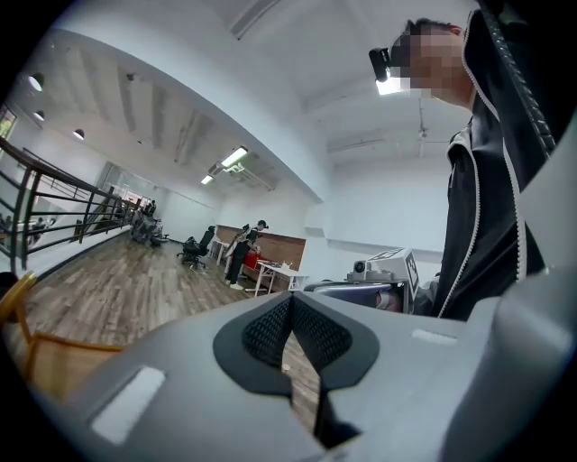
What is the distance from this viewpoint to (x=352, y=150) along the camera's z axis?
89.05 inches

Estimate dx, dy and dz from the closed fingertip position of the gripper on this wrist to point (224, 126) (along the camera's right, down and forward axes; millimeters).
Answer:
(-729, -1156, 1113)

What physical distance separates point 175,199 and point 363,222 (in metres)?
6.305

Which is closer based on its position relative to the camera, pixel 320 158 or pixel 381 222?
pixel 381 222

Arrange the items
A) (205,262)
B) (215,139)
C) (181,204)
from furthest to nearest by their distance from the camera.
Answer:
(181,204)
(205,262)
(215,139)

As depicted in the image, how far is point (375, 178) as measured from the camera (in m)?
2.132

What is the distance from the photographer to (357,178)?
235.5cm

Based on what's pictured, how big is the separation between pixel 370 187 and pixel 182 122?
15.496 feet

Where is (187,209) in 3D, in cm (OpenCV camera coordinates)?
(-414.3, -65.8, 468.8)

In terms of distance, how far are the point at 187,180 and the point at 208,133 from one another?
2.763 metres

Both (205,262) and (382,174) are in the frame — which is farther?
(205,262)

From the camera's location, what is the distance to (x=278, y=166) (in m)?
1.780

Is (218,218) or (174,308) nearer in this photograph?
(174,308)

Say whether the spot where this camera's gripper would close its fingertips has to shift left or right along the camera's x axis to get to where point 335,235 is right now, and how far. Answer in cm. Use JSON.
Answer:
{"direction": "right", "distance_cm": 79.4}

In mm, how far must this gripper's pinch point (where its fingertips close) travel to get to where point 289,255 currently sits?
3019

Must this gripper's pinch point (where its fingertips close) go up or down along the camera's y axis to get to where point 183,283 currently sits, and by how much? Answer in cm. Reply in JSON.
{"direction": "down", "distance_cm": 95.8}

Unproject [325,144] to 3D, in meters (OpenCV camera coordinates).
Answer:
(0.712, -1.618, 2.422)

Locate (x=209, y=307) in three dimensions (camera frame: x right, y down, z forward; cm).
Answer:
(-114.0, 115.3, 159.4)

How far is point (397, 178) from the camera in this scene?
6.188 feet

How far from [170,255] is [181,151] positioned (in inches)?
143.54

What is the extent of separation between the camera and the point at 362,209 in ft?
7.014

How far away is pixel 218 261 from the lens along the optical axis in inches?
163.56

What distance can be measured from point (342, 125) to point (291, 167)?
1.322 metres

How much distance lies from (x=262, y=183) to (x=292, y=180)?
195.9cm

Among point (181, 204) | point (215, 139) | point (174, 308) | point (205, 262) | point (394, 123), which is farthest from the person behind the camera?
point (181, 204)

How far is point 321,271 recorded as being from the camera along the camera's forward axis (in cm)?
231.2

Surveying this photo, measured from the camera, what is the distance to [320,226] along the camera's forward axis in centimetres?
236.6
